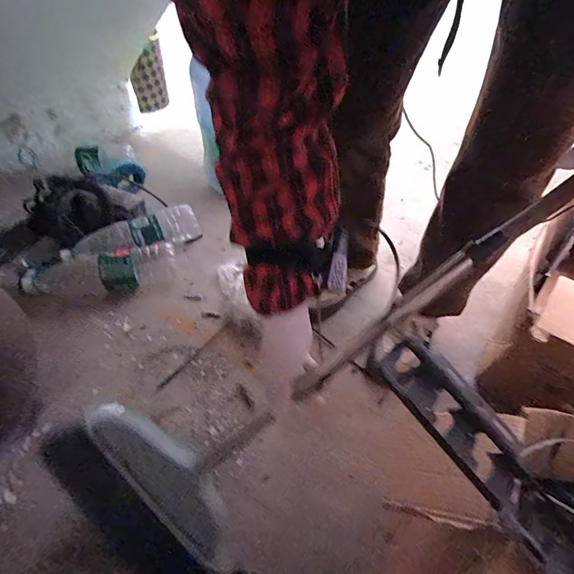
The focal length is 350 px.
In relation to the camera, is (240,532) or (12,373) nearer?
(240,532)

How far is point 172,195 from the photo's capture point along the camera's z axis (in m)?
1.512

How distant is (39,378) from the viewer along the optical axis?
0.649 metres

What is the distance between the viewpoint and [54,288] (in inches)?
29.51

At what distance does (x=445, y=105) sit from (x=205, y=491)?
1.391 meters

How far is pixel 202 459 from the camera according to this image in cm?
57.9

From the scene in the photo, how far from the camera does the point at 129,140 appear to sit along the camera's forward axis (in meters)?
1.320

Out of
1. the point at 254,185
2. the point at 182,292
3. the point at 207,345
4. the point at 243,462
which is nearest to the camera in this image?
the point at 254,185

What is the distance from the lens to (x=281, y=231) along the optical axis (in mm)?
350

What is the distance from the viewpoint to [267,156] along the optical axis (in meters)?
0.310

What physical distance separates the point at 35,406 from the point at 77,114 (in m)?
1.015

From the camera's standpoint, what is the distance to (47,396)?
25.29 inches

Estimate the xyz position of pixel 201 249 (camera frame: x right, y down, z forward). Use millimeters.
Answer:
(-226, -100, 920)

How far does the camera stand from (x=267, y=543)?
506 mm

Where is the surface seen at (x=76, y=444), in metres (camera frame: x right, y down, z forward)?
(-0.354, 0.265, 0.583)

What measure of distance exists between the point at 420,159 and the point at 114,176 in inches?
37.73

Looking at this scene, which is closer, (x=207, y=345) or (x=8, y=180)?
(x=207, y=345)

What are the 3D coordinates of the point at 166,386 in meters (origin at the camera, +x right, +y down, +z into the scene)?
(-0.231, 0.189, 0.661)

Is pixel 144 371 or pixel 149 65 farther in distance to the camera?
pixel 149 65

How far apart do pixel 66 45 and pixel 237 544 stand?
4.448ft

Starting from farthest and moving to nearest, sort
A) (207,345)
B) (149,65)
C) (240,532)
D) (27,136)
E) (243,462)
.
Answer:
(149,65)
(27,136)
(207,345)
(243,462)
(240,532)

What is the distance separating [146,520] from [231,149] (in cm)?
53.8

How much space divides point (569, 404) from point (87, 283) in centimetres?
90.6
